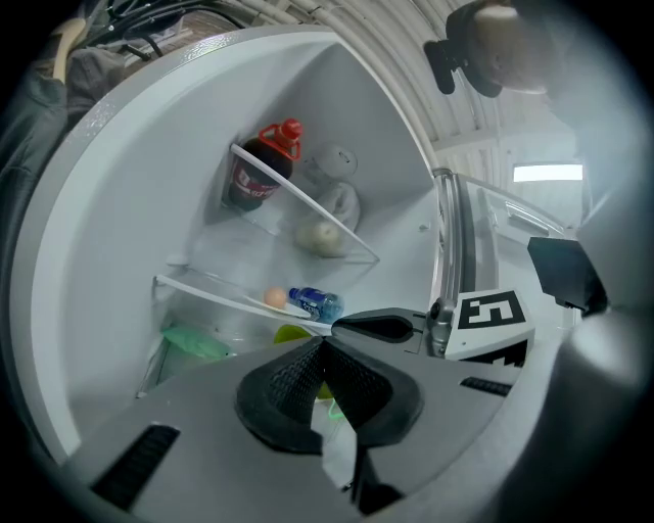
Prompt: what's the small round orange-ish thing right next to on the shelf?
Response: a small bottle with a blue cap

Prompt: Which has the larger distance to the camera, the egg @ (275, 297) or the surface at (452, 214)? Answer in a sentence.
Response: That would be the surface at (452, 214).

Prompt: Which is the far one, the surface at (328, 184) or the surface at (407, 327)? Answer in a sentence.
Response: I'd go with the surface at (328, 184).

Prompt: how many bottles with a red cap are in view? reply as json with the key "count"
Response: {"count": 1}

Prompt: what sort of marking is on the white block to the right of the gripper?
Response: a black and white square marker

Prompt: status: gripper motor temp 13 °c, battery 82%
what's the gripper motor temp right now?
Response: the gripper motor temp is 13 °c.

Prompt: What's the range from the camera to the surface at (264, 226)? Measure in centimeters. Tell me briefly.
Response: Estimated at 47.8 cm.

